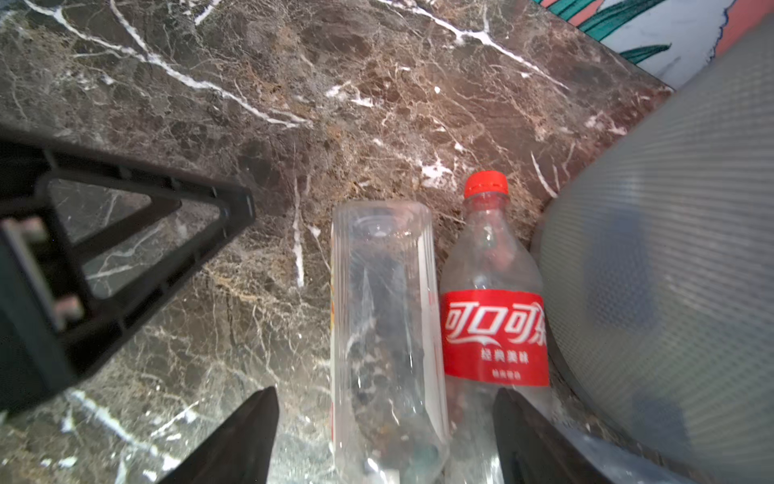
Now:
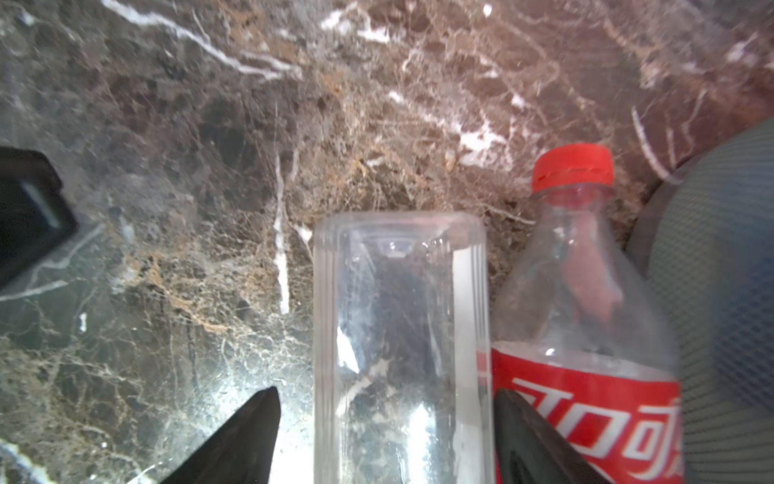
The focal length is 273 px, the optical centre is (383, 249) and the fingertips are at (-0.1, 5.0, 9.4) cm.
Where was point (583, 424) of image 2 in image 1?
[484, 317]
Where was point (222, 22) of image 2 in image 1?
[255, 89]
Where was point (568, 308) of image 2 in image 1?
[483, 262]
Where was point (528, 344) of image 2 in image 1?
[459, 284]
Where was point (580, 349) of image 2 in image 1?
[487, 282]
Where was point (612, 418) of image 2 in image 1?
[498, 312]
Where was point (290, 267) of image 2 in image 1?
[304, 254]
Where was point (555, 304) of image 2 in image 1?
[476, 261]
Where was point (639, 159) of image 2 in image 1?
[537, 184]
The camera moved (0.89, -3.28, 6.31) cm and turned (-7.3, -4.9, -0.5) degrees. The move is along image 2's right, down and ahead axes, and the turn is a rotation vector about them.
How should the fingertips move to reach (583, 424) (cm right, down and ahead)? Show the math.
Same point in image 1: (484, 317)
Lens distortion: small
With the camera's turn undone = (484, 317) rotated by (7.3, 4.9, 0.5) degrees = (508, 284)
Shift in y = 284 - 424 = -140 px
Pixels from centre = 284 - 249 = 35 px
Depth = (focal length * move down - pixels from centre * move ahead) / shift = (273 * (-3.28) - 35 * 6.31) / (-140) = (-895.44 - 220.85) / (-140) = -1116.29 / (-140) = 8.0 cm
Right of the camera ~ 5.9 cm
Down from the camera ~ 4.8 cm
From the fingertips = (right, down, depth) - fingertips = (5.9, 4.8, 8.0) - (-0.1, 5.0, 9.4) = (6.0, -0.2, -1.4) cm
Would the fingertips close on that exact spot? no
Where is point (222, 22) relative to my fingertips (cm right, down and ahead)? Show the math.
Same point in image 1: (255, 89)
Lens distortion: small
With the camera's turn undone = (255, 89) rotated by (7.3, 4.9, 0.5) degrees = (274, 44)
Shift in x = 274 - 222 = 52 px
Pixels from centre = 274 - 383 = -109 px
Depth = (focal length * move right - pixels from centre * move ahead) / shift = (273 * 0.89 - (-109) * 6.31) / 52 = (242.97 - (-687.79)) / 52 = 930.76 / 52 = 17.9 cm
Right of the camera ~ -10.6 cm
Down from the camera ~ -14.0 cm
From the fingertips = (right, down, depth) - fingertips = (-10.6, -14.0, 17.9) - (-0.1, 5.0, 9.4) = (-10.5, -19.0, 8.5) cm
Would the fingertips close on that exact spot? no
